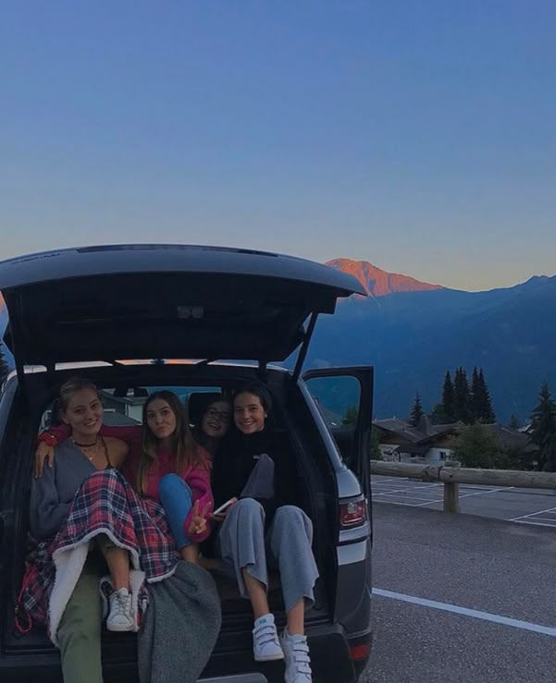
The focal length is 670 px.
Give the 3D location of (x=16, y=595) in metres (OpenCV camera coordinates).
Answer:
(-0.96, 0.93, 2.49)

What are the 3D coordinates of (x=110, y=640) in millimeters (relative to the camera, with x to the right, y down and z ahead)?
(-581, 1037, 2362)

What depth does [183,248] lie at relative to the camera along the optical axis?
7.80 feet

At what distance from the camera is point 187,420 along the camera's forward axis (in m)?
3.25

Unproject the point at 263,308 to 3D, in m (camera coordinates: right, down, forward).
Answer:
(-0.07, -0.16, 3.21)

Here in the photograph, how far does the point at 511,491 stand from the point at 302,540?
3507 mm

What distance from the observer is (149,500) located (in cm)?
293

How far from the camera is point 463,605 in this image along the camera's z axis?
4.25 m

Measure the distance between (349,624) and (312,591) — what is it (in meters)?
0.21

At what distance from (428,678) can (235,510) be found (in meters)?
1.27

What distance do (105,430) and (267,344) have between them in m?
0.97

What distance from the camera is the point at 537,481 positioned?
11.2 feet

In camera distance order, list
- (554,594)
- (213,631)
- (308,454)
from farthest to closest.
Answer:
(554,594), (308,454), (213,631)

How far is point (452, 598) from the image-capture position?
14.6ft

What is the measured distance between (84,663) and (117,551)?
1.28 ft

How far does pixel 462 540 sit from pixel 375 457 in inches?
65.1

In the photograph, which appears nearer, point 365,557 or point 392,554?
point 365,557

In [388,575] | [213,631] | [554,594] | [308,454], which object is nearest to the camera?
[213,631]

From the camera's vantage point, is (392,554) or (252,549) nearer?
(252,549)

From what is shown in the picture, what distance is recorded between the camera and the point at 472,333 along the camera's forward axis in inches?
1127

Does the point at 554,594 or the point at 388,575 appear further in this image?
the point at 388,575

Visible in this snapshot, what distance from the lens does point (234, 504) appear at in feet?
9.54

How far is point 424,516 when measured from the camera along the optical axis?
7.01m
